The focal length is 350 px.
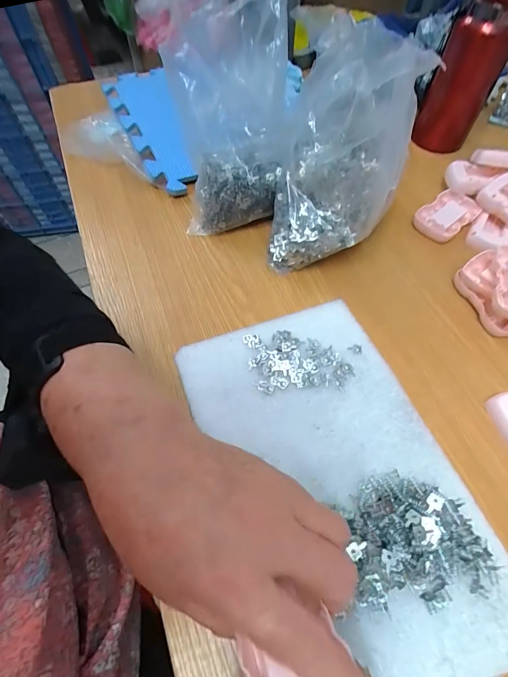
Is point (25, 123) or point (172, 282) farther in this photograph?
point (25, 123)

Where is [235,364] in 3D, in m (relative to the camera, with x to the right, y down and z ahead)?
(-0.018, 0.024, 0.332)

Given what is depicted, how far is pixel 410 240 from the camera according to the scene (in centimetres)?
44.5

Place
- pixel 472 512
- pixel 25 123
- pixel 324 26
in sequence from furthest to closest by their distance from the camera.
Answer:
1. pixel 25 123
2. pixel 324 26
3. pixel 472 512

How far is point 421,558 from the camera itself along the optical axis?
9.56 inches

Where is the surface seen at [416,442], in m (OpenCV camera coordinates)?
(0.141, 0.090, 0.300)

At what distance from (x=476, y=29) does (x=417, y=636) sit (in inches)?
25.58

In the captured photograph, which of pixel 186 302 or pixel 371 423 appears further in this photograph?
pixel 186 302

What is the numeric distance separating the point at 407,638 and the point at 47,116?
1.586 m

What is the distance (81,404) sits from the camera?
0.193 metres

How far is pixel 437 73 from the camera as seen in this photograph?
477mm

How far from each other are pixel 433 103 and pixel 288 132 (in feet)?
1.000

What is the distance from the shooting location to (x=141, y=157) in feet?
1.659

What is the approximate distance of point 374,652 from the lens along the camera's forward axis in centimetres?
23.3

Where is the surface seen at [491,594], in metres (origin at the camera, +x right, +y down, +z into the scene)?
(0.168, 0.181, 0.247)

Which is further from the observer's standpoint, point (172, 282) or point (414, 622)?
point (172, 282)

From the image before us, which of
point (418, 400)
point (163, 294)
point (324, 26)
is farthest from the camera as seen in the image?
point (324, 26)

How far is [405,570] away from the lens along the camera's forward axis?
0.245 meters

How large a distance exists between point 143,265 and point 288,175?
0.191m

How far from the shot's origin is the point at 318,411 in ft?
1.024

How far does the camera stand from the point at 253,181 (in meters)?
0.391

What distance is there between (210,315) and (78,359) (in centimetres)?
18.0

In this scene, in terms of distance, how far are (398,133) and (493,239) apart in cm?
19.3
